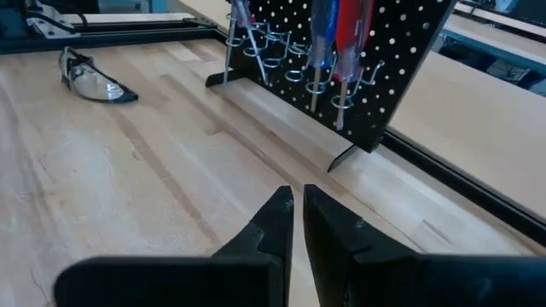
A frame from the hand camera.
Q1. Need depth of the spot at (292, 28) from the camera. Answer in millimetres.
A1. roughly 378 millimetres

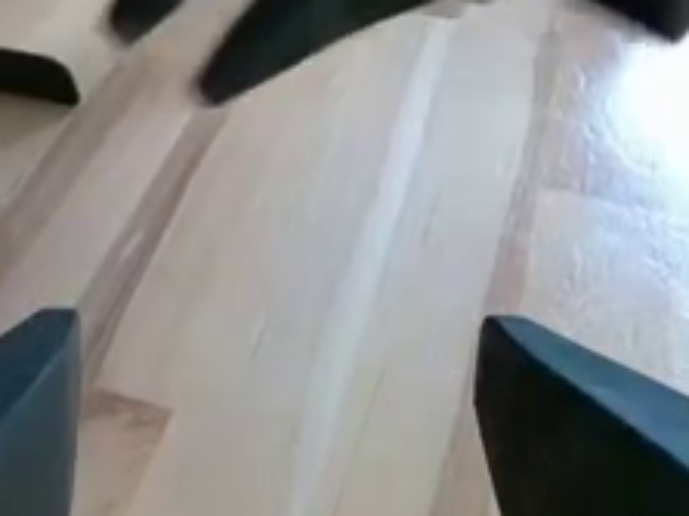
Q2. Need depth of the spot at (687, 196) from the camera. Answer in millimetres.
A2. roughly 386 millimetres

